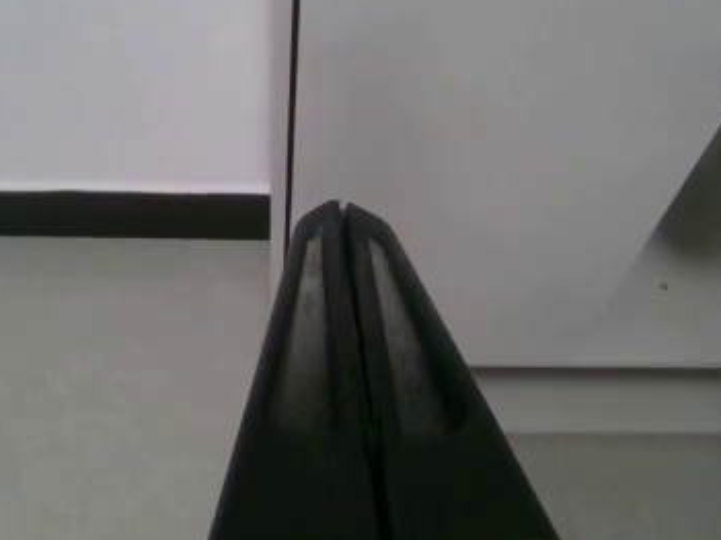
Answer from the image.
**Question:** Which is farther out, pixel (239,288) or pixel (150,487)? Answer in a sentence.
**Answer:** Pixel (239,288) is more distant.

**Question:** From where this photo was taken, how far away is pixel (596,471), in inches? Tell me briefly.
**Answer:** 26.3 inches or so.

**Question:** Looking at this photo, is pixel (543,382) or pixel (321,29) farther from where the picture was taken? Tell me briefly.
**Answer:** pixel (543,382)

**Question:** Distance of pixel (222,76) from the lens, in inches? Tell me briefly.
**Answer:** About 24.2 inches.

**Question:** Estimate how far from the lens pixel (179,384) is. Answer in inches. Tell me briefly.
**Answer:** 25.6 inches or so.

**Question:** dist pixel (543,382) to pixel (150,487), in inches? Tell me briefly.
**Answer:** Roughly 15.6 inches in a straight line.

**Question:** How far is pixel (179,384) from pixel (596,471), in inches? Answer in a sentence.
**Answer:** It comes to 16.3 inches.

